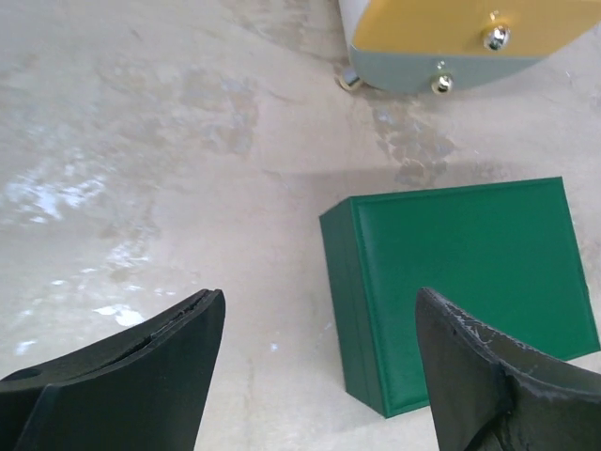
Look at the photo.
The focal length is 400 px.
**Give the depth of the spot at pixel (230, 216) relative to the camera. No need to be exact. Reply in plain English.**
In camera coordinates, the spot at pixel (230, 216) has a depth of 0.38 m.

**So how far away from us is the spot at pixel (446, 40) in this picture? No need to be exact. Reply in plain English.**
The spot at pixel (446, 40) sits 0.32 m from the camera.

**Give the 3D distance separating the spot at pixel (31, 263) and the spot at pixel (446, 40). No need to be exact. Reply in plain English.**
Taking depth into account, the spot at pixel (31, 263) and the spot at pixel (446, 40) are 0.38 m apart.

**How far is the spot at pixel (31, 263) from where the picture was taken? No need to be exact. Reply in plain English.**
Along the camera's viewing axis, the spot at pixel (31, 263) is 0.34 m out.

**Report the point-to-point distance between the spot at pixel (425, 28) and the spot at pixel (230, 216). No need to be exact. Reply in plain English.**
A string stretched from the spot at pixel (425, 28) to the spot at pixel (230, 216) would measure 0.23 m.

